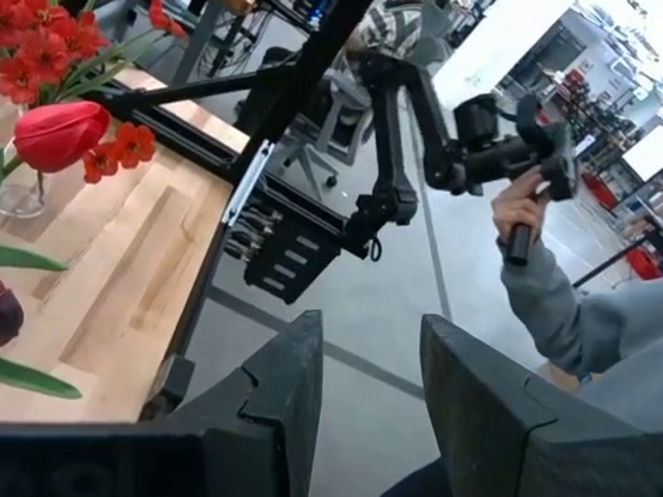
* **the red tulip @ (59,128) offset from the jaw tips along pointing direction:** 5.4 inches
* **TCP aim correction toward the red tulip @ (59,128):** left 5.9 inches, then up 1.5 inches
